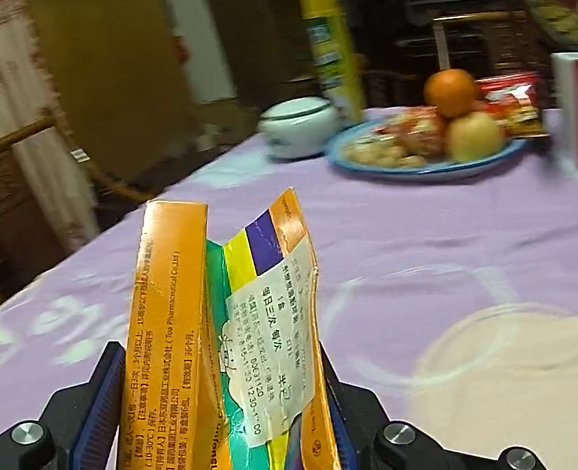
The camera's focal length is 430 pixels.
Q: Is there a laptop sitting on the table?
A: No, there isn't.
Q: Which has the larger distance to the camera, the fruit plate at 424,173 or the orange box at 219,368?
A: the fruit plate
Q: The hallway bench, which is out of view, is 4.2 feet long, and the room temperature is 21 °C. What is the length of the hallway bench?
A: 4.2 feet
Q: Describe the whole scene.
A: A gripper holds a colorful medicine carton with printed text and a white label in front of a table with a pale purple covering. Further back on the table are a round, light-colored lidded pot and a blue-rimmed plate of fruit and snacks. A tall yellow container stands behind them.
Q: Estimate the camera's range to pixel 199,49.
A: 255.6 cm
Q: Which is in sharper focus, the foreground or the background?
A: The foreground is sharper, while the background is blurry.
